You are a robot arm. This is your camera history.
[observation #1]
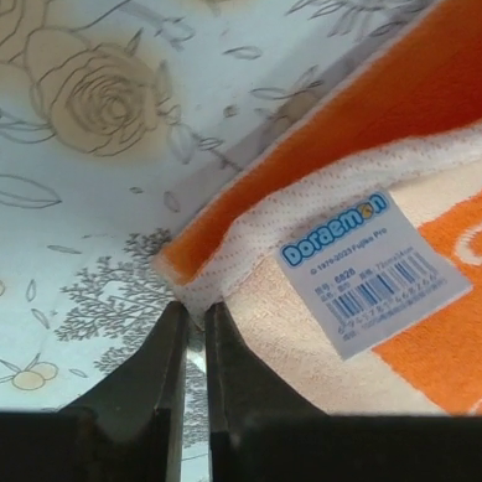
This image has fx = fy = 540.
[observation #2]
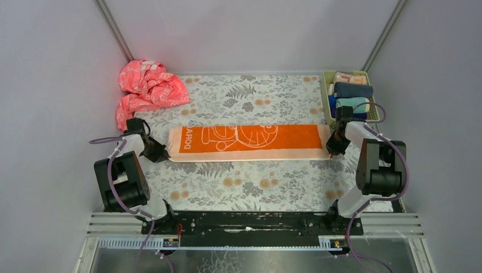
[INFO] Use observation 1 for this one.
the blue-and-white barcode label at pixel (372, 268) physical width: 35 millimetres
